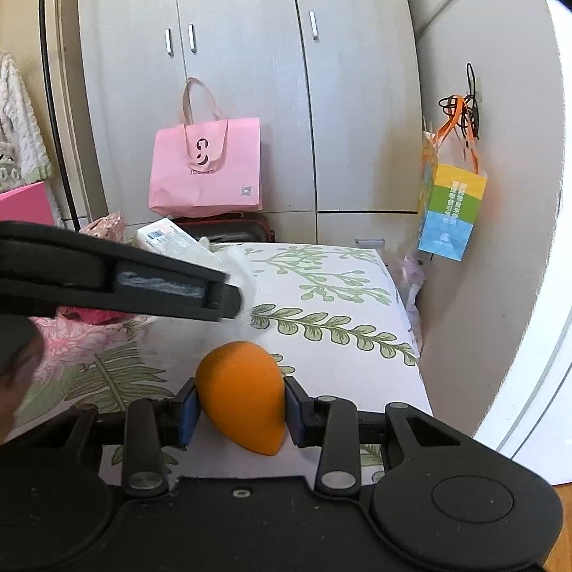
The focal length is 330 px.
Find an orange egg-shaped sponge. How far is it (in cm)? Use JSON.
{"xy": [244, 396], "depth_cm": 12.2}
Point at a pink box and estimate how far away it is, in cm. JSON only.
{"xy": [11, 207], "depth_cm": 31.1}
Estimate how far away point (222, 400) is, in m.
0.122
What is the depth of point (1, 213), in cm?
29.5
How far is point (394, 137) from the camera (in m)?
0.797
